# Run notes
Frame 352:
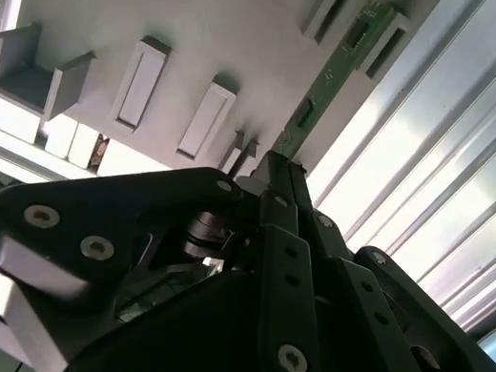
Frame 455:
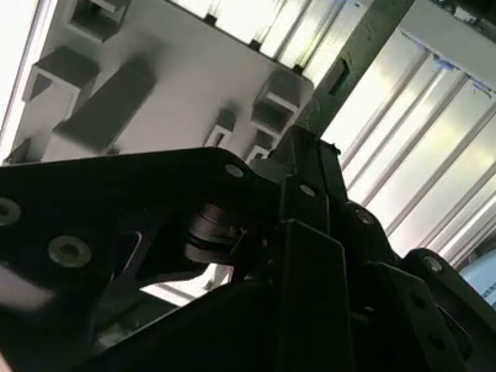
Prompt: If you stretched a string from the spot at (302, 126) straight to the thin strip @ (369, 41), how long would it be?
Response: 4.0 cm.

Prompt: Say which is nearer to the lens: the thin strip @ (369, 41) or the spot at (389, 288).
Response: The spot at (389, 288).

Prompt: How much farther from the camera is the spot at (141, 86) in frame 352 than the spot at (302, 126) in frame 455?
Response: 5.8 cm.

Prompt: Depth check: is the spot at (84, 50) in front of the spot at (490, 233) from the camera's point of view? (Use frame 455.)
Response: Yes.

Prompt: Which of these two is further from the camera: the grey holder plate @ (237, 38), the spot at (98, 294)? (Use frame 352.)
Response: The grey holder plate @ (237, 38).

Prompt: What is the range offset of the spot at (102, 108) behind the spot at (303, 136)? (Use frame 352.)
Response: 8.3 cm.

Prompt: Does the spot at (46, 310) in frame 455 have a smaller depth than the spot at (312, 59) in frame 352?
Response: Yes.

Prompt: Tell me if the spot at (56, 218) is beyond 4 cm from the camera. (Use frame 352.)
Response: Yes.

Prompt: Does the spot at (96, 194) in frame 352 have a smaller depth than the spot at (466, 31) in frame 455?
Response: Yes.

